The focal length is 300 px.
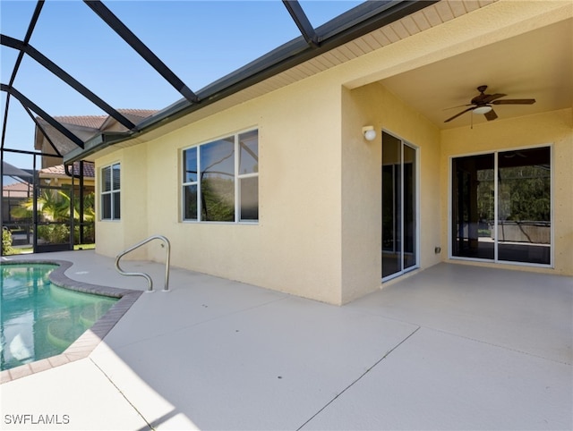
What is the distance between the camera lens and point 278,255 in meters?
4.63

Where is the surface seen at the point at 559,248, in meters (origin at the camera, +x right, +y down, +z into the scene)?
(5.41, 0.65, 5.89)

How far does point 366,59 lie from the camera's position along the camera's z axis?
11.9 ft

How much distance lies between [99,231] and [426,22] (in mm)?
10129

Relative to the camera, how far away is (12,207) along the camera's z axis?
1173 cm

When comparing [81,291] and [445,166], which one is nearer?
[81,291]

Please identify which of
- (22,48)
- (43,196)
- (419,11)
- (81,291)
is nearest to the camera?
(419,11)

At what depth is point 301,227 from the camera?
4.32m

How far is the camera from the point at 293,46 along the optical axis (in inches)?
140

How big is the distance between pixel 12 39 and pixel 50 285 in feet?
16.0

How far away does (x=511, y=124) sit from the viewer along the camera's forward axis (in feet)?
21.0

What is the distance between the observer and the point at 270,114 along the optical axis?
4727 millimetres

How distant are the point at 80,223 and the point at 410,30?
12.1 m

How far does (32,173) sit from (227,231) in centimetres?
888

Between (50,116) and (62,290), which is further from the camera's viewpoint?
(50,116)

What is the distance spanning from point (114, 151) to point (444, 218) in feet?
29.6

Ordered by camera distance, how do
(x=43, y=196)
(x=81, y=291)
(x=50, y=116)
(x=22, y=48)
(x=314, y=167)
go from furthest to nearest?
1. (x=43, y=196)
2. (x=50, y=116)
3. (x=22, y=48)
4. (x=81, y=291)
5. (x=314, y=167)

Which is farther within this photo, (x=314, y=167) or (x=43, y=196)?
(x=43, y=196)

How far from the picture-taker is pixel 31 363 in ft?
7.94

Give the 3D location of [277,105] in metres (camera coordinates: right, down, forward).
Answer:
(-0.13, -1.72, 4.62)

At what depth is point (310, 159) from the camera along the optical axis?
421 centimetres

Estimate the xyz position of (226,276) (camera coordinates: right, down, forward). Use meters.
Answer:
(-1.12, 1.15, 5.59)

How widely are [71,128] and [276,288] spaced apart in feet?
30.4
